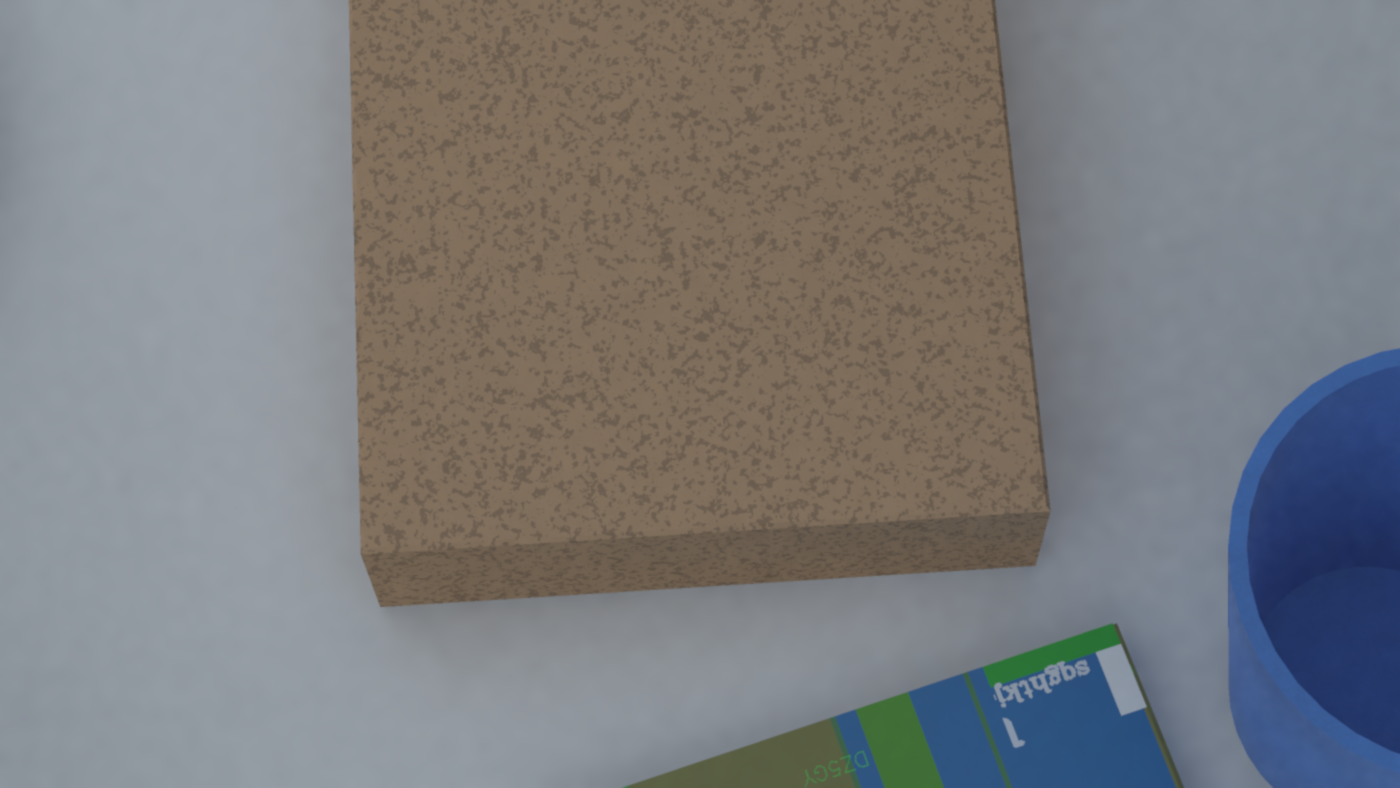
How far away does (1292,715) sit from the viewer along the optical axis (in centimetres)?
49.9

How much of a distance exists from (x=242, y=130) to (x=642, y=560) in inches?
5.06

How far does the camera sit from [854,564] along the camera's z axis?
1.884ft

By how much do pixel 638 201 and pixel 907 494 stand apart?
7.6 centimetres

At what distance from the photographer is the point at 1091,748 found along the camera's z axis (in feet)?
1.834

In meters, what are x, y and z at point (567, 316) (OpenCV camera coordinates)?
(-0.024, -0.014, 0.567)

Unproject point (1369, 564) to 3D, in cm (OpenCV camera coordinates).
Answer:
(12.5, 3.2, 57.7)

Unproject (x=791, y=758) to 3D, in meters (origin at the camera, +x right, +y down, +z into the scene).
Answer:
(0.017, 0.066, 0.559)

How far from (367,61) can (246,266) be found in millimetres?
51

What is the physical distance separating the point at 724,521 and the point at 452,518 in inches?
1.92

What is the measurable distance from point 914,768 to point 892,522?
0.148 ft

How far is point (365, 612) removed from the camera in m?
0.581

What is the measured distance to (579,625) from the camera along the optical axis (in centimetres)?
58.0

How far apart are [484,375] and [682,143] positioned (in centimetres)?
5.9

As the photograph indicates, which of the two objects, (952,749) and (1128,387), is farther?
(1128,387)

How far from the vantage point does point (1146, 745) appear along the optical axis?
0.559 meters

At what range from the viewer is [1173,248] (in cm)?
60.6

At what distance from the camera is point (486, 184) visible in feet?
1.894

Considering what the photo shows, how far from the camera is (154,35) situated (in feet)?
2.057
